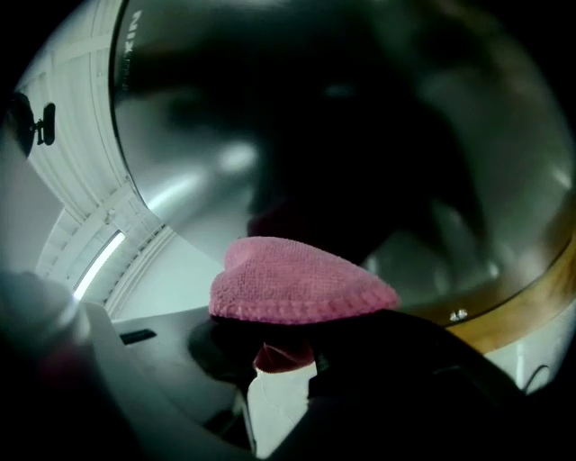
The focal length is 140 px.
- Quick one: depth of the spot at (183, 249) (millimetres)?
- 2653 millimetres.
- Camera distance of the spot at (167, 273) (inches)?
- 89.6 inches.
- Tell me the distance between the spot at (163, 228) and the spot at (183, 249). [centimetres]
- 65.2 centimetres.
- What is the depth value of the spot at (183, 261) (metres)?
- 2.551 metres.
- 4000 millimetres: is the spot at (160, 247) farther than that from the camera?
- No.
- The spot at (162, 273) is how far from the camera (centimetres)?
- 221.4 centimetres.
